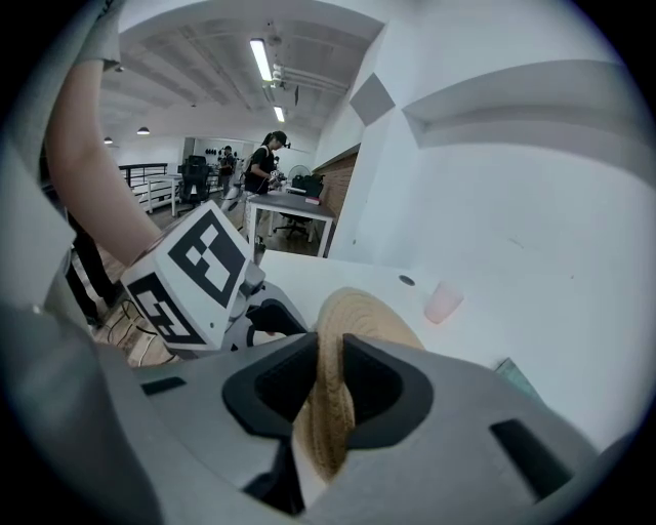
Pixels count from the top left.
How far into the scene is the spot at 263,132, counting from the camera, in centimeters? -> ~423.1 centimeters
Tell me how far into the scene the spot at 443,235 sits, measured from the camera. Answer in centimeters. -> ~49.8 centimeters
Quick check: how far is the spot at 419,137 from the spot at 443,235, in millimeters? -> ~531 millimeters
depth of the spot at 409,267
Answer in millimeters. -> ~653 millimeters
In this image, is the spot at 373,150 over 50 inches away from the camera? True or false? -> false
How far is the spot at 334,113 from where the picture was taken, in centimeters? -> ~267.5 centimeters
